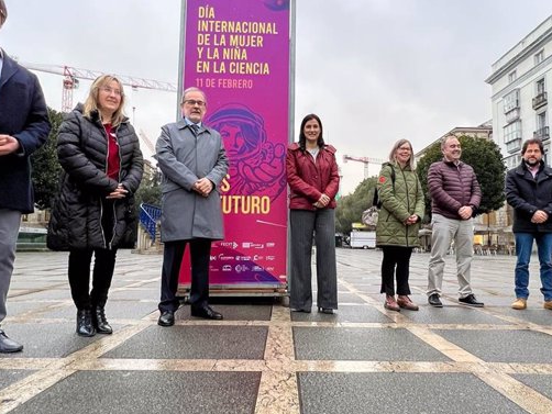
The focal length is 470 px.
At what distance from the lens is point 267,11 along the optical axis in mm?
5069

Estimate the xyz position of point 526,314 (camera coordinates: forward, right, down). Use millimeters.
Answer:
(4620, 2463, 1055)

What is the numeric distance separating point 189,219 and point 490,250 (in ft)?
131

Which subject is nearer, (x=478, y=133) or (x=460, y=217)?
(x=460, y=217)

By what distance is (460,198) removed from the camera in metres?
5.42

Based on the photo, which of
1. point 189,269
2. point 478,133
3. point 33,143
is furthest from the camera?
point 478,133

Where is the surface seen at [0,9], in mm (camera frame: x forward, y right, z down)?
(2954, -1779, -1279)

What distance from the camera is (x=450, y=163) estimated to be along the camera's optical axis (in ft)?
18.3

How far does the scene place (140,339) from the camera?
3.18m

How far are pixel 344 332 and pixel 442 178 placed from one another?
275cm

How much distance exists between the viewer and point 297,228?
4.68 m

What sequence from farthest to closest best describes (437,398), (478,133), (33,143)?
(478,133), (33,143), (437,398)

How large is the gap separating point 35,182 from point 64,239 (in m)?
27.4

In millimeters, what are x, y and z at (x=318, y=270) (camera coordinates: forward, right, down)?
(4527, 409, 610)

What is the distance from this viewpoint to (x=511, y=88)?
42785mm

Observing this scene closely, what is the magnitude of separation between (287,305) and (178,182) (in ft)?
6.08

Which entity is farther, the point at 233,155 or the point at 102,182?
the point at 233,155

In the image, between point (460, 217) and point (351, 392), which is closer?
point (351, 392)

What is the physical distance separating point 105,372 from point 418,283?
22.7ft

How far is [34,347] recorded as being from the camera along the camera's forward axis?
2.96 metres

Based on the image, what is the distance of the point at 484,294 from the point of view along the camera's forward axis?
662cm

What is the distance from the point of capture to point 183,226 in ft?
12.8

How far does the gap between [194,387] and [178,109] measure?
9.88ft
